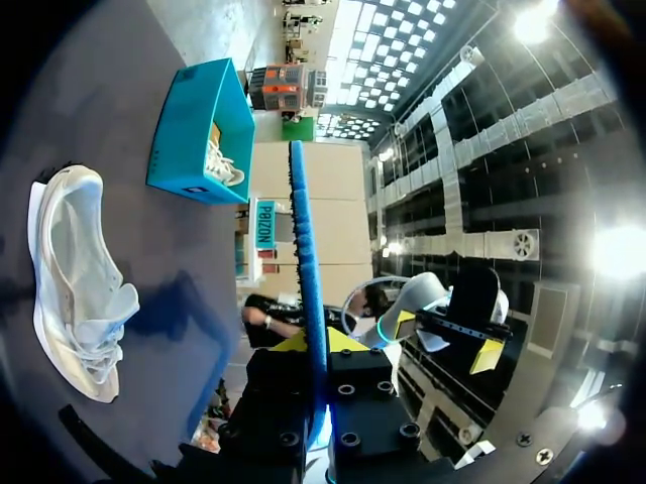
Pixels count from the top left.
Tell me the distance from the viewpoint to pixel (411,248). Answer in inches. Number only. 262.1
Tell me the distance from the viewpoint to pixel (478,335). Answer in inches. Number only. 7.4
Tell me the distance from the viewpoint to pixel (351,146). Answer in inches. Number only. 101.3
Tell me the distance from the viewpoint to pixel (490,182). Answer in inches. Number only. 144.5
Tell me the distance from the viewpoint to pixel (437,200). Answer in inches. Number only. 217.7
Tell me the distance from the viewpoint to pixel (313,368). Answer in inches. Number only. 2.9
